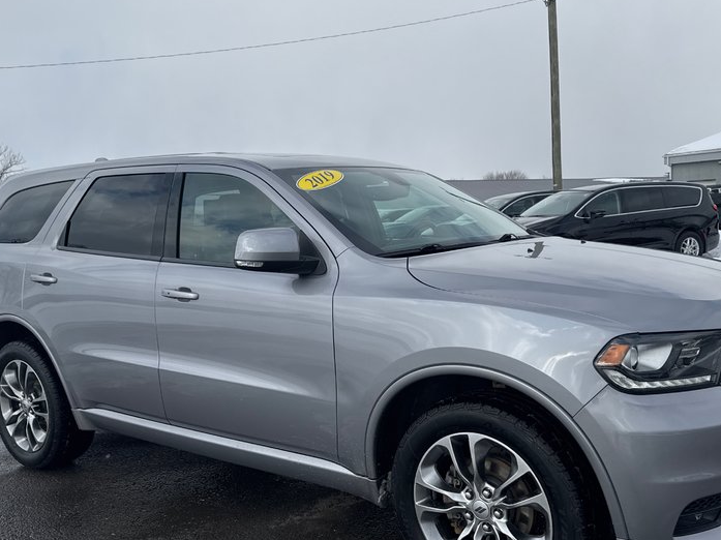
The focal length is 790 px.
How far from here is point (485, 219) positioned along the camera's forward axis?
14.0 ft

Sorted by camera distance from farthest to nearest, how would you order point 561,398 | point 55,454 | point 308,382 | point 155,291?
point 55,454
point 155,291
point 308,382
point 561,398

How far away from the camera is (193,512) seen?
406 cm

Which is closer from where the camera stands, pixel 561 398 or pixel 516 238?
pixel 561 398

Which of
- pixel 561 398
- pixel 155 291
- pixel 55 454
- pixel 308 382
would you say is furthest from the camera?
pixel 55 454

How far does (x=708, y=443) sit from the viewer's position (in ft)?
8.31

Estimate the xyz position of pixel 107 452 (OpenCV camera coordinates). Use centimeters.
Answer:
(-163, 118, 518)

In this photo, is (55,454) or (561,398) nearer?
(561,398)

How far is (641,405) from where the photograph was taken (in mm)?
2554

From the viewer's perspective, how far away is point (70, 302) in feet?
14.5

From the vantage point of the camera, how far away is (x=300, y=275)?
3.43m

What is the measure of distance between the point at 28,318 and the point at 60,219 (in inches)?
23.6

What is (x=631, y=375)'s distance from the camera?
8.52 feet

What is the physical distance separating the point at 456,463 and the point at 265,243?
3.84ft

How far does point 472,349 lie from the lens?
2845 millimetres

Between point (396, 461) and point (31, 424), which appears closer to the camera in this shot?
point (396, 461)

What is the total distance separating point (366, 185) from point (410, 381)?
4.29ft

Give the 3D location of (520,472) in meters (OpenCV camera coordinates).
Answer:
(0.57, 0.72, 2.79)

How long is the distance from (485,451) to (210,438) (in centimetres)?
150

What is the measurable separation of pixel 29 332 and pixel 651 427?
3703 millimetres

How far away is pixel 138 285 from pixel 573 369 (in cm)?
235

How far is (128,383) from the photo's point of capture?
4128mm

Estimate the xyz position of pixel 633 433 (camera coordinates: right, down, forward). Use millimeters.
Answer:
(889, 533, 2532)
